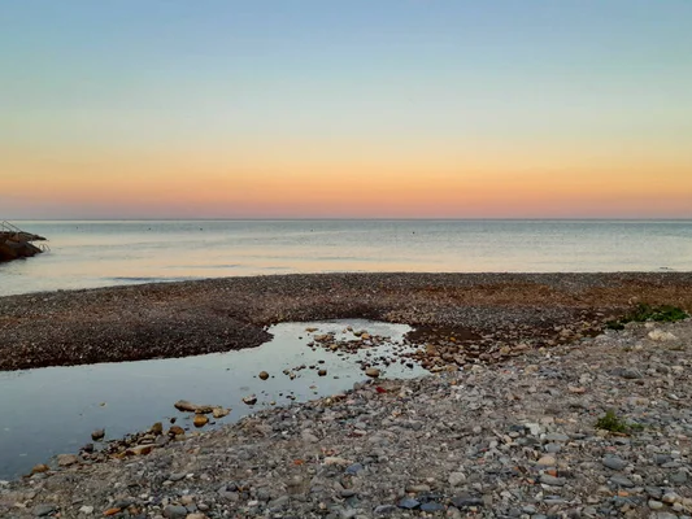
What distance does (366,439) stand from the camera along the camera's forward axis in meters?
8.77

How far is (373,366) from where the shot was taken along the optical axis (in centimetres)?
1627

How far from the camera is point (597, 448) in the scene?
7685 millimetres

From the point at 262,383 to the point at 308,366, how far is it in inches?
80.9

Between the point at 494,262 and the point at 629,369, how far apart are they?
45203mm

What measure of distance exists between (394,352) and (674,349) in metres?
8.14

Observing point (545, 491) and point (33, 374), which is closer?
point (545, 491)

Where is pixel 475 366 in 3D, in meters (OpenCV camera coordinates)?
(3.50, 2.89, 14.33)

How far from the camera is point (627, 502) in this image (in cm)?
613

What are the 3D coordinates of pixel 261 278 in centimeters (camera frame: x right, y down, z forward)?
(-579, 131, 3621)

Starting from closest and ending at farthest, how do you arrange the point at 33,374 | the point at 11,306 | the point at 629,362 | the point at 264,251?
the point at 629,362
the point at 33,374
the point at 11,306
the point at 264,251

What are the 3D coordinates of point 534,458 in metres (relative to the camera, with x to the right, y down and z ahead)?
(2.65, 2.81, 7.50)

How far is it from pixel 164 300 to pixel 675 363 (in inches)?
900

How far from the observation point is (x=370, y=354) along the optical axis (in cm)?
1772

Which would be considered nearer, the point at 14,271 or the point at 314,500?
the point at 314,500

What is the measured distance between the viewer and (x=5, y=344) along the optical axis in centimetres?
1771

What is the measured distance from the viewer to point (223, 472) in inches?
301

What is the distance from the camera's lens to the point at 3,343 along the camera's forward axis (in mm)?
17817

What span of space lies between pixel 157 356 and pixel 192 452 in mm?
9830

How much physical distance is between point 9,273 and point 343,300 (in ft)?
112

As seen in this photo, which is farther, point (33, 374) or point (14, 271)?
point (14, 271)

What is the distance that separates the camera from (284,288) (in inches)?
1233

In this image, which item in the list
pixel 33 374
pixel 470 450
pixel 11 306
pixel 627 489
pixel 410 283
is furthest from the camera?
pixel 410 283
